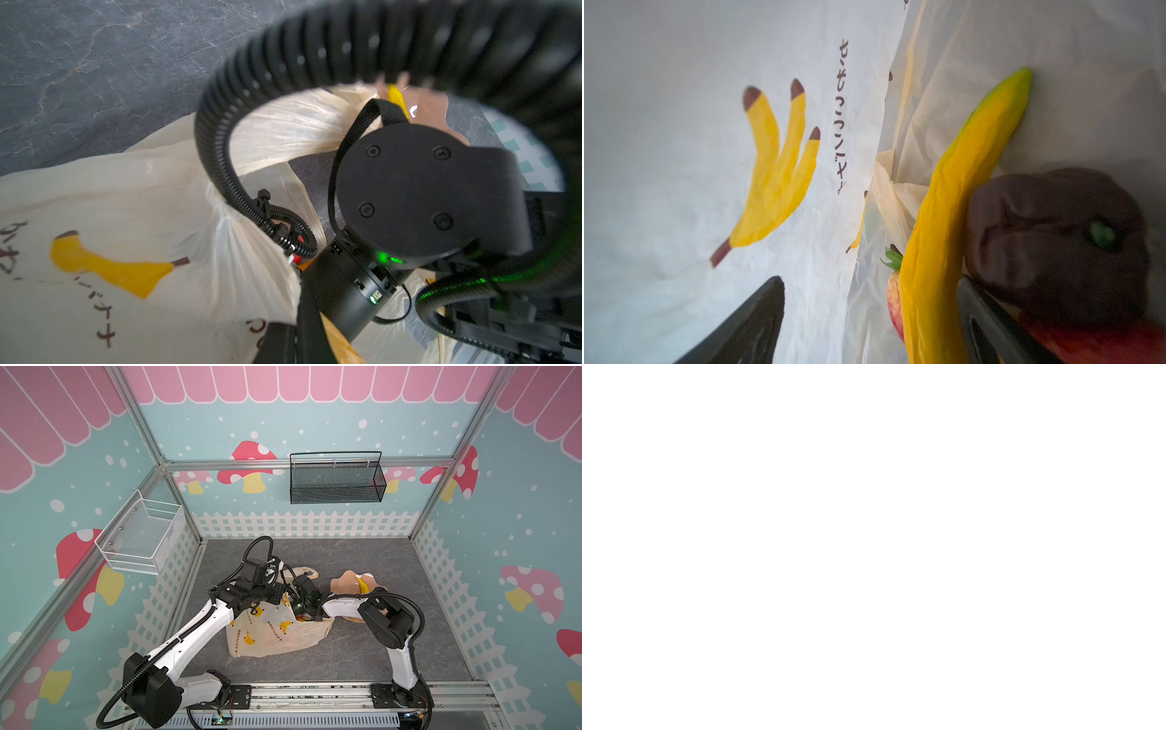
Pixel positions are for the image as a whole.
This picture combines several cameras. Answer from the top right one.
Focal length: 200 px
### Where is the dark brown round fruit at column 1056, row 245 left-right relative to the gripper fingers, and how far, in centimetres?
6.2 cm right

